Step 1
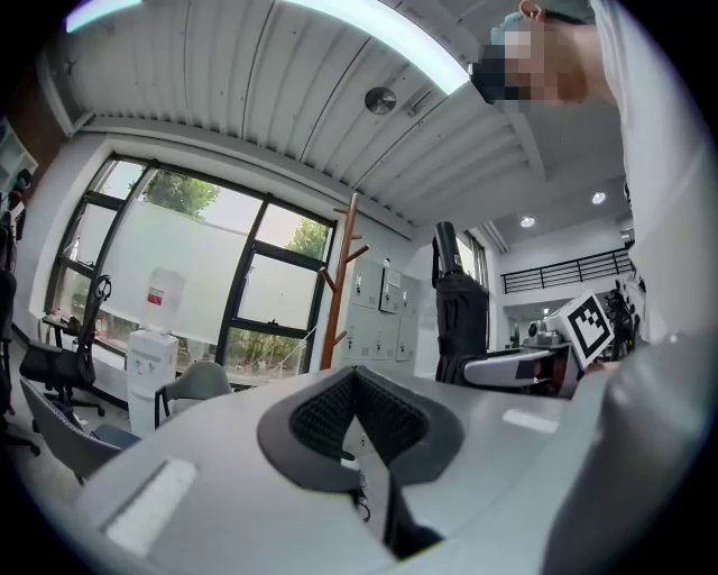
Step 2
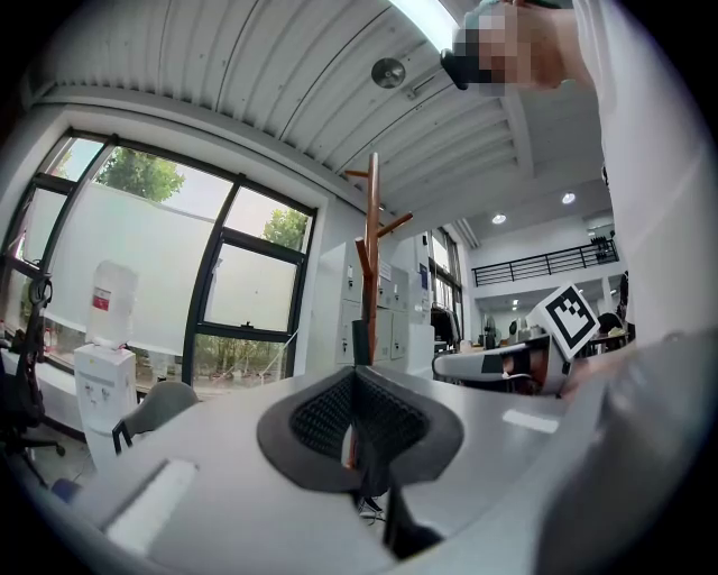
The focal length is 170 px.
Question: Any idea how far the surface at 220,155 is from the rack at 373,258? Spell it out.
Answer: two hundred centimetres

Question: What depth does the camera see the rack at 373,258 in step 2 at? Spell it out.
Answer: thirty-six centimetres

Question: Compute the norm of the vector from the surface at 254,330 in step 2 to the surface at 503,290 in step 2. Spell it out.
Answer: eight hundred ninety-six centimetres

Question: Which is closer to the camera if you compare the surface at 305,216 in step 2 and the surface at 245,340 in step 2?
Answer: the surface at 245,340 in step 2

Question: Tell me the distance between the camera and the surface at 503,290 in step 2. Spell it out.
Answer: six hundred twenty-seven centimetres

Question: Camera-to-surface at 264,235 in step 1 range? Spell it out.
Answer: one hundred eighty-one centimetres

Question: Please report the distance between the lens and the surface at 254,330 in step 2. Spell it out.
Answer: one hundred thirty-nine centimetres

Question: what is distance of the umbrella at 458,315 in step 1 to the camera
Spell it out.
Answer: nineteen centimetres

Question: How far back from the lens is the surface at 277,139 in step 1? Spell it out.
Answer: one hundred forty centimetres

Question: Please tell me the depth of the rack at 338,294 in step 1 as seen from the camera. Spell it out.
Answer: fifty-four centimetres

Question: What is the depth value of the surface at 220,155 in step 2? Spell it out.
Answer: one hundred fourteen centimetres

